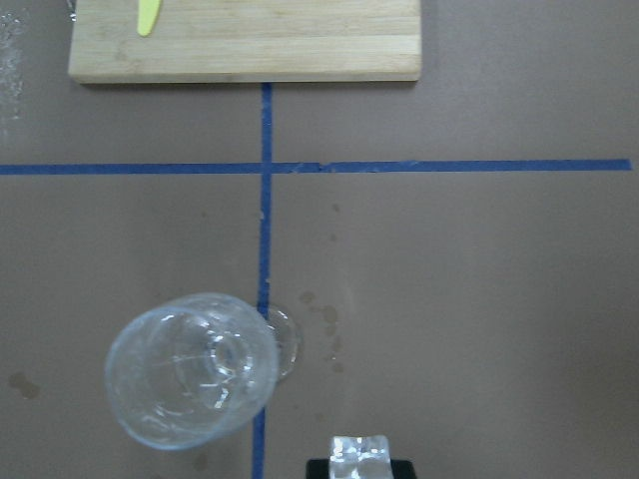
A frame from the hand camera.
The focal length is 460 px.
1. What's the depth of the spot at column 517, row 443 in this frame in cm? Digits only.
37.7
2. What's the spatial distance between the spot at column 431, row 134 and the spot at column 507, row 331 in cm? Digits only.
18.6
3. Camera-to-spot at column 282, row 99 range in cm? Digits only.
43.5
4. How far away from the viewer does the spot at column 431, row 134 sit in cm? Digits only.
42.0
5. What's the depth of the spot at column 507, row 331 in this frame in cm? Digits only.
39.1
